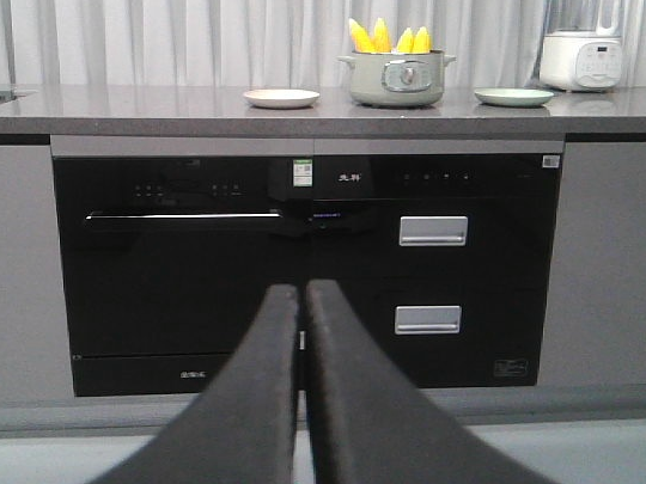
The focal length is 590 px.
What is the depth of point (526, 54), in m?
1.939
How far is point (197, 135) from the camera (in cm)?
131.9
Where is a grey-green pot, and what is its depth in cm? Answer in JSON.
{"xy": [396, 79], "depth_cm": 139.6}
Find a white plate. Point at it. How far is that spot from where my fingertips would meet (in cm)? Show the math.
Where the fingertips would meet: pixel (302, 318), depth: about 12.0 cm
White plate: pixel (280, 98), depth: about 153.1 cm
Forward = object depth - fingertip depth = 153.1 - 12.0 = 141.1 cm
Right of the fingertips: about -5.5 cm
Down from the fingertips: about -21.8 cm
Distance = sqrt(forward^2 + right^2 + down^2) = sqrt(141.1^2 + (-5.5)^2 + (-21.8)^2) = 142.9 cm
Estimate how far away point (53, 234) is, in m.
1.342
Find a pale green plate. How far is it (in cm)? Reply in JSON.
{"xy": [513, 96], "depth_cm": 147.8}
